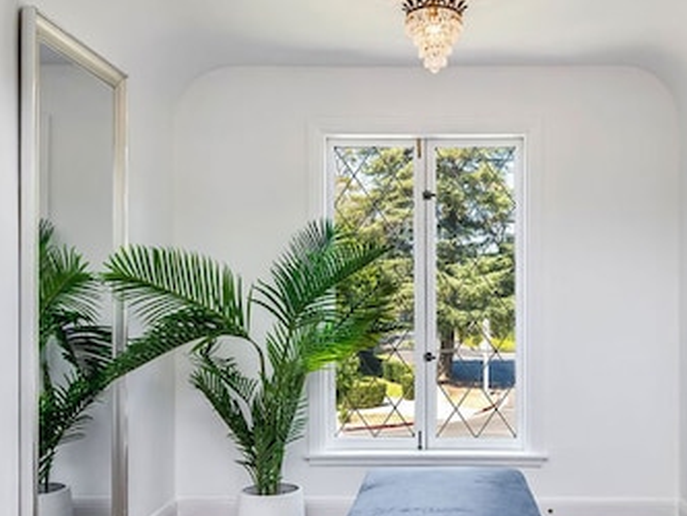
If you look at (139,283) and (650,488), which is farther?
(650,488)

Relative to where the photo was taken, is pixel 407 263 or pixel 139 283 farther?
pixel 407 263

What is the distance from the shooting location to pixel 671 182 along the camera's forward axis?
365cm

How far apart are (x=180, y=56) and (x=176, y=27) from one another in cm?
29

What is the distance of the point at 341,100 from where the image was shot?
3834mm

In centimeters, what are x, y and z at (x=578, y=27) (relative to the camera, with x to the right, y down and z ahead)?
(106, -102, 319)

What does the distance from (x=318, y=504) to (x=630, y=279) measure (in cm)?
203

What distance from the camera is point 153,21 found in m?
3.18

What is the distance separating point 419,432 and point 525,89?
1897mm

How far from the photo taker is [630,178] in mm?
3668

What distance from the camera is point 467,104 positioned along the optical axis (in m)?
3.76

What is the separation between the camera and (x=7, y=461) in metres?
2.28

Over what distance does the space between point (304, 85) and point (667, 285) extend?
2.18 m

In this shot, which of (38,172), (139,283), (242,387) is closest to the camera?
(38,172)

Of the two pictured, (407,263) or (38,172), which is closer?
(38,172)

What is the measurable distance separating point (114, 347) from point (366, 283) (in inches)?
50.4

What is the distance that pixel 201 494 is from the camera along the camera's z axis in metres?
3.76

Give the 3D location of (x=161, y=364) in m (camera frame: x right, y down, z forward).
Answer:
(-0.91, 0.54, 3.65)

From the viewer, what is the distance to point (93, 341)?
2.87 m

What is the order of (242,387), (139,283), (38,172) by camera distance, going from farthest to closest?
(242,387) → (139,283) → (38,172)

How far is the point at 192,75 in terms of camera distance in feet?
12.6

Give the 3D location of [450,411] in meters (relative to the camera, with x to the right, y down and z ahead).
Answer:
(0.58, 0.83, 3.74)

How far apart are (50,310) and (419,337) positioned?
1871 mm
